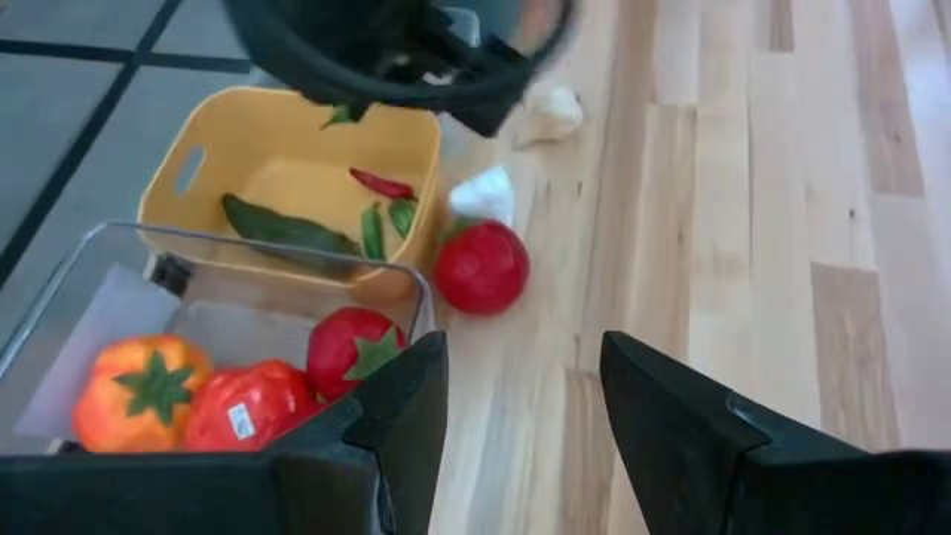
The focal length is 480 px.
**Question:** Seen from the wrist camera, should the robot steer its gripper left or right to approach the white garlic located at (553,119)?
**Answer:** Right

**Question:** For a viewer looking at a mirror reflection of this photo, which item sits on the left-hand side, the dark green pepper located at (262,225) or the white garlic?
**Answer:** The white garlic

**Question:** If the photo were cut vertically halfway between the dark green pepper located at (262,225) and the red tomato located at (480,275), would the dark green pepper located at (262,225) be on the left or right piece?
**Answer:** Left

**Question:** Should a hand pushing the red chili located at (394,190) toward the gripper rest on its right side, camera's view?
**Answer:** No

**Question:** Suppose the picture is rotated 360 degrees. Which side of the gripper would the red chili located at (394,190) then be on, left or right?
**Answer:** Left

